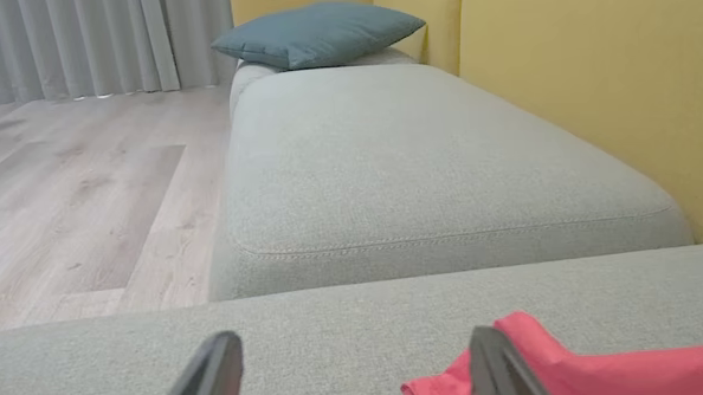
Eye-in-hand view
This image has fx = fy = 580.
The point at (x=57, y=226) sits 64.8 inches from the camera.
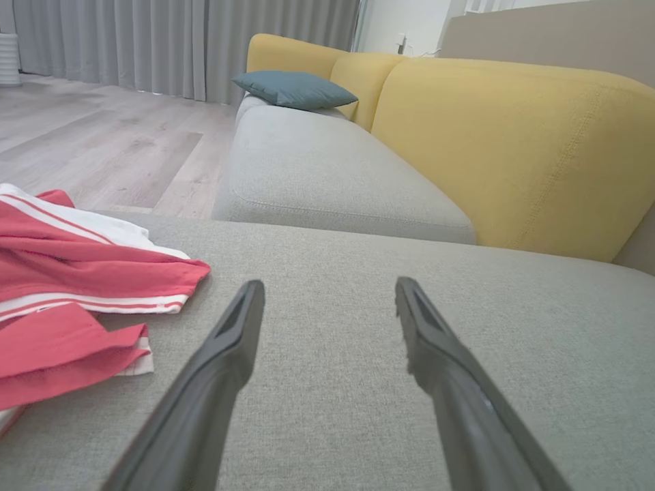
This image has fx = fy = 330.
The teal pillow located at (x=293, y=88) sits 63.7 inches from the camera.
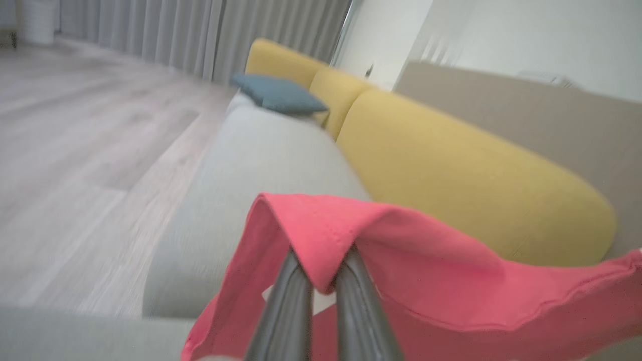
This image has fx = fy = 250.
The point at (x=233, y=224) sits 18.8 inches from the camera.
